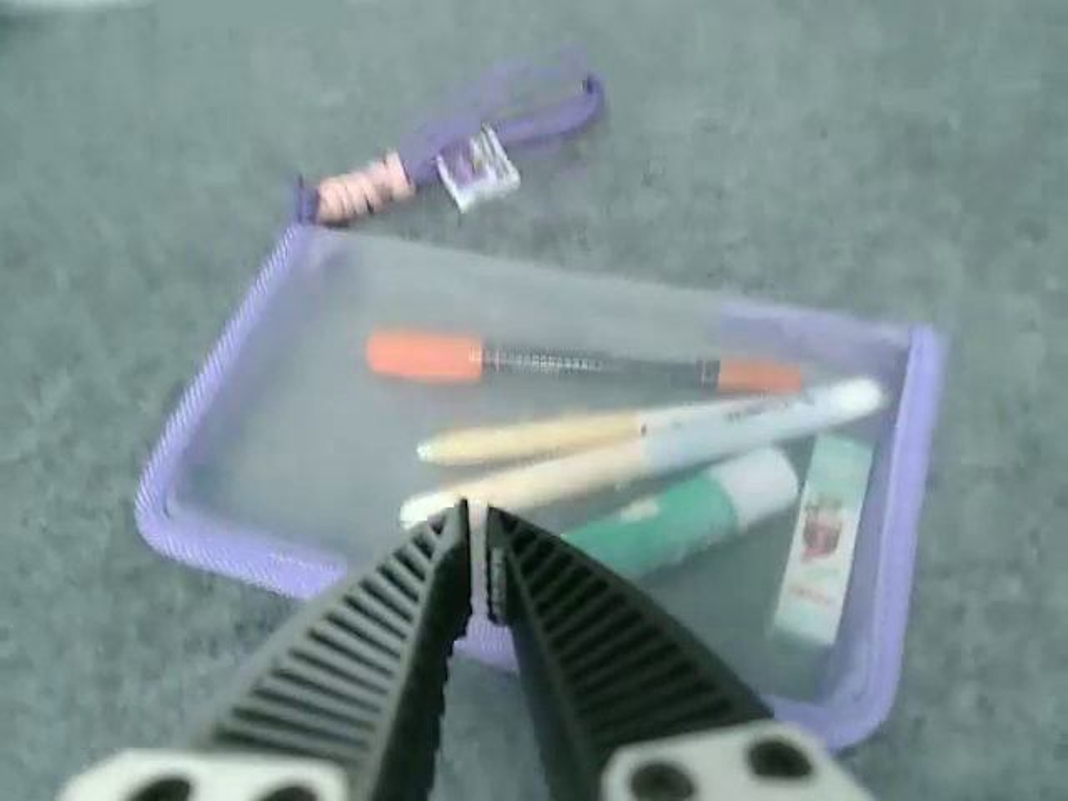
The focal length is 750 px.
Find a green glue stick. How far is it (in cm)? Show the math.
Position in the image: (710, 508)
Endpoints: (671, 486), (700, 550)
Apparent size = √((700 - 671)² + (550 - 486)²) = 70 px
True size ≈ 1.9 cm
Depth = focal length × true size / apparent size = 750 × 1.9 / 70 = 20.4 cm
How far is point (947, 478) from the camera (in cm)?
23.3
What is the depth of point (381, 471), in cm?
24.1
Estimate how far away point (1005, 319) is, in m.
0.264
